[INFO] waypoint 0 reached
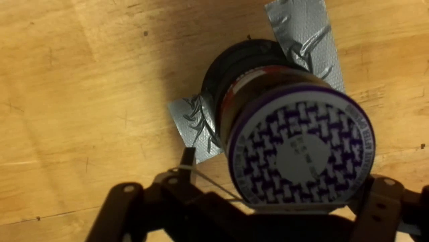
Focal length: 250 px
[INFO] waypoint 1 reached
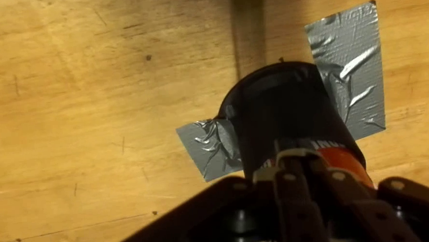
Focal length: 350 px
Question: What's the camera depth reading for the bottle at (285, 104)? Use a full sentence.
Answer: The photo places the bottle at (285, 104) at a depth of 226mm.

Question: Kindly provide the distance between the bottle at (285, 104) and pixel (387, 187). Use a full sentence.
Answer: Pixel (387, 187) lies at a distance from the bottle at (285, 104) of about 114mm.

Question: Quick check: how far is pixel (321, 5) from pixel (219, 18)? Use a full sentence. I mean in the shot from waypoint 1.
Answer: The Euclidean distance from pixel (321, 5) to pixel (219, 18) measures 66mm.

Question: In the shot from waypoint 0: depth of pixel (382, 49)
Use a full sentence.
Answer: Seen from the camera, pixel (382, 49) lies at a depth of 219mm.

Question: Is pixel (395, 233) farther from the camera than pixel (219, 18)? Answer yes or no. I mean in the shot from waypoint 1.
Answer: No

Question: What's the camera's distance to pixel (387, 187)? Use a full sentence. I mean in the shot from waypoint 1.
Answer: In camera coordinates, pixel (387, 187) has a depth of 118mm.

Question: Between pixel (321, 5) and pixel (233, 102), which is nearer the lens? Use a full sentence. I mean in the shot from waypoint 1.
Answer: Checking pixel (233, 102) against pixel (321, 5), the one with less depth is pixel (321, 5).

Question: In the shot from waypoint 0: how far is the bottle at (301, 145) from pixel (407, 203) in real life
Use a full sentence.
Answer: From pixel (407, 203) to the bottle at (301, 145) it is 56mm.

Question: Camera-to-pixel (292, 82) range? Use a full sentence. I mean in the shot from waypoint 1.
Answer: The camera sees pixel (292, 82) at a depth of 242mm.

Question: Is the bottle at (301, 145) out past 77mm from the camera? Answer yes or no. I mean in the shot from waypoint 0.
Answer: Yes

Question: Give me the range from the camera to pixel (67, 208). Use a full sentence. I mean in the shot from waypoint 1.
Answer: Looking through the camera, pixel (67, 208) is about 333mm away.

